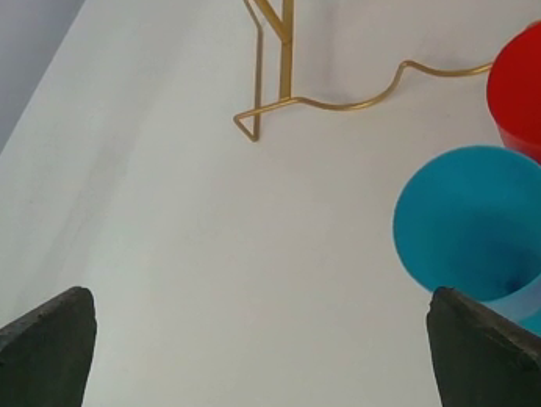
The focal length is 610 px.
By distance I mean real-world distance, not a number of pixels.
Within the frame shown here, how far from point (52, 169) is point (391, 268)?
18.35 inches

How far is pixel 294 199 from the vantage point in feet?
1.843

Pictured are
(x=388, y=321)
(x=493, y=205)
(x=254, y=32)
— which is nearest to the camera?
(x=493, y=205)

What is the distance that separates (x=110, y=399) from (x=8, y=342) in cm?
50.0

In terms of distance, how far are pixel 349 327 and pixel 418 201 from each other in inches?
7.21

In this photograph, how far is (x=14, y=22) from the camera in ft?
2.878

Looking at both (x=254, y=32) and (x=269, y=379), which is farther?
(x=254, y=32)

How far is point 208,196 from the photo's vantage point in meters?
0.614

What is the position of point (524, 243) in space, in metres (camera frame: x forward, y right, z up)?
(0.361, 0.151, -0.024)

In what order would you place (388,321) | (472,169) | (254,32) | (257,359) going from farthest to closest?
(254,32)
(257,359)
(388,321)
(472,169)

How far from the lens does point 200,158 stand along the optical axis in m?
0.641

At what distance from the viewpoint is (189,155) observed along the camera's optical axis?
25.62 inches

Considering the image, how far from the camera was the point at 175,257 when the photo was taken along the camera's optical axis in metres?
0.601

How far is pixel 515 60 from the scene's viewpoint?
0.331 m

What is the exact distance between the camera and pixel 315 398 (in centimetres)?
47.1

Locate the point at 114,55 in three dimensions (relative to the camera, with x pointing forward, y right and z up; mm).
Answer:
(797, -201, 191)

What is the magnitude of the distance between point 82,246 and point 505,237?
0.466m

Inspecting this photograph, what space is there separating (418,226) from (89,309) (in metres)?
0.227

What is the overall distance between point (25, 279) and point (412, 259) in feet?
1.705

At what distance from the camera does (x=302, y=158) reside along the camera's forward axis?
0.576 metres

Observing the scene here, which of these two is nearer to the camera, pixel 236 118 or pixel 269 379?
pixel 269 379

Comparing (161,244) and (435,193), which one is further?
(161,244)

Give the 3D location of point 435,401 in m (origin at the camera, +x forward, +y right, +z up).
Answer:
(0.428, 0.117, -0.141)
